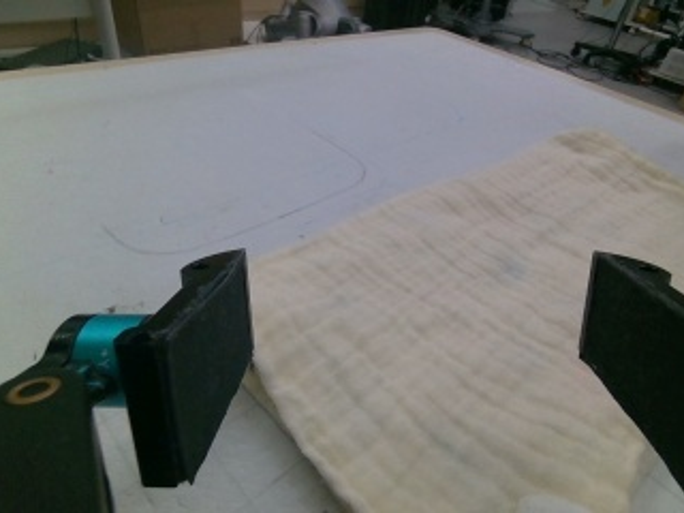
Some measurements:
Quick one: the cloth @ [475, 321] or the surface at [33, 28], which is farther out from the camera? Answer in a sentence.
I think the surface at [33, 28].
I'd like to know which is nearer the camera: the surface at [511, 225] or the surface at [142, 304]. Tell me briefly.
The surface at [142, 304].
What distance separates the surface at [13, 287] from the camera? Tell me briefly.
Roughly 0.181 metres.
Where along the depth axis is the surface at [445, 244], counting from the camera? Answer in a sentence.
I'd say 0.221 metres.
I'd like the distance from the camera to the surface at [377, 417]. Answer in a sentence.
It's roughly 0.151 metres from the lens.
So how far away from us is the surface at [332, 336] in this picture? Answer in a sentence.
It's roughly 0.174 metres from the lens.
